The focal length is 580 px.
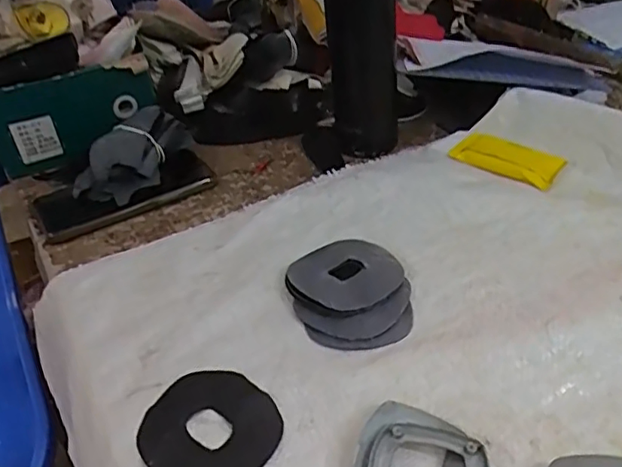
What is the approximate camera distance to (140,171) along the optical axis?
22.02 inches

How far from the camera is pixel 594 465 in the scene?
29.5 cm

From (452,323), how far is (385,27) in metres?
0.305

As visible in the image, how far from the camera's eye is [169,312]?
16.83 inches

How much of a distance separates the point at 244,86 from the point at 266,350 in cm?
42.1

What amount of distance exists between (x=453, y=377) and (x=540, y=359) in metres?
0.056

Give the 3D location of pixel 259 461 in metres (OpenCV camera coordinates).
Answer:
(-0.029, 0.128, 0.328)

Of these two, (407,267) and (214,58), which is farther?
(214,58)

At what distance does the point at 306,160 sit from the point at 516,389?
33.8 centimetres

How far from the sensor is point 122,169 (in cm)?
54.7

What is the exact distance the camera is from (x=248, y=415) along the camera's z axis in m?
0.354

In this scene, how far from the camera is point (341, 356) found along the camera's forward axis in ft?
1.272

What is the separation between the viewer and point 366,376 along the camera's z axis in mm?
371

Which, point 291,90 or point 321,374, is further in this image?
point 291,90

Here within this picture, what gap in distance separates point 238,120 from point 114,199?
19.5cm

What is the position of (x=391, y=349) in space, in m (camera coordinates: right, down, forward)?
(0.054, 0.078, 0.389)

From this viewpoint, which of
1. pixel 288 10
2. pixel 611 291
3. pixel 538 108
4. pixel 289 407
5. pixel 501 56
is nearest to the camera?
pixel 289 407

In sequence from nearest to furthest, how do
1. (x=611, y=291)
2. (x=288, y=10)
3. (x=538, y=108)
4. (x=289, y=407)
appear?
1. (x=289, y=407)
2. (x=611, y=291)
3. (x=538, y=108)
4. (x=288, y=10)

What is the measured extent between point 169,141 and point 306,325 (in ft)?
0.986

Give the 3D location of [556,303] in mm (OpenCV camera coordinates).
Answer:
(172, 49, 407)

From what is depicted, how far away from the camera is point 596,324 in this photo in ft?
1.259

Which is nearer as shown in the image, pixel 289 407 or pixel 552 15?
pixel 289 407

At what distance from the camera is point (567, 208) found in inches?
19.85
